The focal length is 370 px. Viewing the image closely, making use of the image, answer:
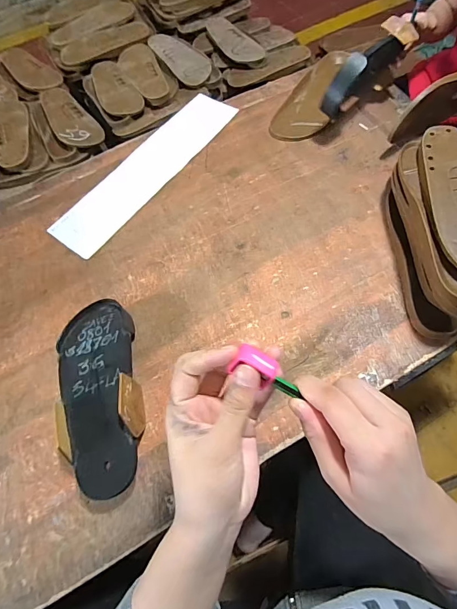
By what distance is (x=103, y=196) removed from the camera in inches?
25.55

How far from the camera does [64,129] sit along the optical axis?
36.76 inches

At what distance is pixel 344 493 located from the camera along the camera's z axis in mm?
244

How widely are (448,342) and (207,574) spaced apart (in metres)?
0.391

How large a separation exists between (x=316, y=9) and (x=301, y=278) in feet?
6.090

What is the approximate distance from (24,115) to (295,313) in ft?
2.992

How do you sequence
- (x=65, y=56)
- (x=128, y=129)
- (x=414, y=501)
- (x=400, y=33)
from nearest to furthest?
1. (x=414, y=501)
2. (x=400, y=33)
3. (x=128, y=129)
4. (x=65, y=56)

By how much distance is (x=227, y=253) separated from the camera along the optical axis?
22.42 inches

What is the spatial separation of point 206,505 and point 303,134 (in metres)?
0.615

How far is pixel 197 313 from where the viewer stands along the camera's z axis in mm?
537

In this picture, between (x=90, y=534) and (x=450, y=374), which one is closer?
(x=90, y=534)

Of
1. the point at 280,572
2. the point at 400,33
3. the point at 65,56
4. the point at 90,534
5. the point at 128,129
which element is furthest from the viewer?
the point at 65,56

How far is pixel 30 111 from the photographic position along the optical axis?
98.6 centimetres

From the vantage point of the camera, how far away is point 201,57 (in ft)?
3.162

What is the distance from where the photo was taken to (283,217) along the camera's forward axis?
0.579m

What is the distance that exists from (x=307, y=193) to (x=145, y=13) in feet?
3.366

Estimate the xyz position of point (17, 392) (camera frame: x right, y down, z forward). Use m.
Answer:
(-0.275, 0.115, 0.540)

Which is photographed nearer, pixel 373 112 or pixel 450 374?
pixel 373 112

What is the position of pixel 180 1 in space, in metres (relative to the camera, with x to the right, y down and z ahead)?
(-0.138, -0.948, 1.120)

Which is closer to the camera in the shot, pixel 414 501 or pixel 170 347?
pixel 414 501

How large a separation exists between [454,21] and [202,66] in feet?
2.014

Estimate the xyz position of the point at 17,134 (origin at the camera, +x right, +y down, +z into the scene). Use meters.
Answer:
(-0.501, -0.420, 0.947)

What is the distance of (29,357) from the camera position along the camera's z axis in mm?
557
